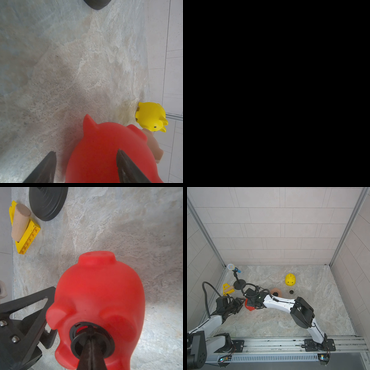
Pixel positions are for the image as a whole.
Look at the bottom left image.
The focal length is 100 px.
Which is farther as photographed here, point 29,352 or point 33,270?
point 33,270

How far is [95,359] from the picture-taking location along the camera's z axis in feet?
0.212

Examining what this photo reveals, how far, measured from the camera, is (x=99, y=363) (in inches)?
2.44

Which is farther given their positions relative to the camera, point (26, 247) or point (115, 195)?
point (26, 247)

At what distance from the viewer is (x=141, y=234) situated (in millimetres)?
159

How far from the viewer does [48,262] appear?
0.860 ft

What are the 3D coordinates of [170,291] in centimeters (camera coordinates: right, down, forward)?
(10.8, 1.7, 14.1)

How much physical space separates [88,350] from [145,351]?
0.133m

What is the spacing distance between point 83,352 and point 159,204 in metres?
0.193

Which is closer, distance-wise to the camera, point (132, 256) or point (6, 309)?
point (6, 309)

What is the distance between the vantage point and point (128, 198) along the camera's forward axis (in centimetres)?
16.9

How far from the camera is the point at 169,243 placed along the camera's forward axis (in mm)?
143

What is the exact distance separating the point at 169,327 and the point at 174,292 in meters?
0.046

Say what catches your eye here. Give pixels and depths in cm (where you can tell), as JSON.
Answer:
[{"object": "red piggy bank", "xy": [99, 294]}, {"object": "black plug", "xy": [76, 339], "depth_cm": 7.9}]

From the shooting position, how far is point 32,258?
29.3 centimetres

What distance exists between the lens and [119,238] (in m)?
0.176

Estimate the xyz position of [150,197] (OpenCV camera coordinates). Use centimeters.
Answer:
(8.5, -10.8, 15.4)

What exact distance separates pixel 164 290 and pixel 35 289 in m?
0.302
